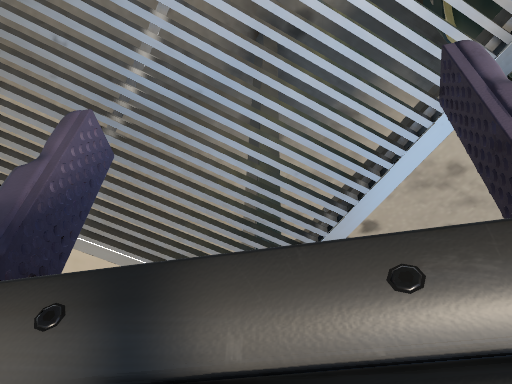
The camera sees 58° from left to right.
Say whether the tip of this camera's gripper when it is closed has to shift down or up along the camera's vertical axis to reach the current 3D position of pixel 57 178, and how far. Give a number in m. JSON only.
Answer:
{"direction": "down", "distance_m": 0.025}

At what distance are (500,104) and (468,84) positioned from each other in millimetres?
13

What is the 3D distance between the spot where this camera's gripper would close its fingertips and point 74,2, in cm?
22.9

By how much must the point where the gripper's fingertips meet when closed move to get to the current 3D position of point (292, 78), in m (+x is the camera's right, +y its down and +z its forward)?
(0.094, -0.270, 1.057)

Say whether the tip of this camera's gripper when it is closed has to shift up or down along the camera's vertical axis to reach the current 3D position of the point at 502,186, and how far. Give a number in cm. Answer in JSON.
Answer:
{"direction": "down", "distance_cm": 2.7}

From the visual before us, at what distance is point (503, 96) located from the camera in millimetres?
107

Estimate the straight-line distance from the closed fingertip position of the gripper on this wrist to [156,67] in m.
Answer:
0.216

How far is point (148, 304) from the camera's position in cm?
6.5

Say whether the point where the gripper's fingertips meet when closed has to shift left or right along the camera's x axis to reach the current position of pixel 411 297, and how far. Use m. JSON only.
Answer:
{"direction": "right", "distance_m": 0.017}

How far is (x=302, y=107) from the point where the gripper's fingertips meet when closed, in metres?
1.136

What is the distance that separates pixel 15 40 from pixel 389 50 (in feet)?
0.883

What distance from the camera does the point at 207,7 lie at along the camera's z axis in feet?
3.596

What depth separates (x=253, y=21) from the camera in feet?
1.044

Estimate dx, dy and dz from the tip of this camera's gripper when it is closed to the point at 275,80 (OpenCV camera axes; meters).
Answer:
(0.013, -0.056, 0.196)

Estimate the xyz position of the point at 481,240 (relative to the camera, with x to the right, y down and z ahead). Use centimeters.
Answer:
(3.0, 0.6, 6.1)

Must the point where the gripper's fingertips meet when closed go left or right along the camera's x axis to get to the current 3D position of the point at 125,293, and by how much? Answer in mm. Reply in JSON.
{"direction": "left", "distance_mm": 21}

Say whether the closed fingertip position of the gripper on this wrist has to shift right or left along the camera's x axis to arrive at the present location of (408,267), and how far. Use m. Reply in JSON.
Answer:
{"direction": "right", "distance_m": 0.018}

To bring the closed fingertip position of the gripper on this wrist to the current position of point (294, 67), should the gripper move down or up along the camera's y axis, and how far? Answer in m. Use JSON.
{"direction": "up", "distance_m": 0.064}

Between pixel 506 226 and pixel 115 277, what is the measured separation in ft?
0.186

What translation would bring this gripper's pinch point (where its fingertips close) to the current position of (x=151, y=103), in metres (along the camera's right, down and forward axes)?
(-0.084, -0.041, 0.211)
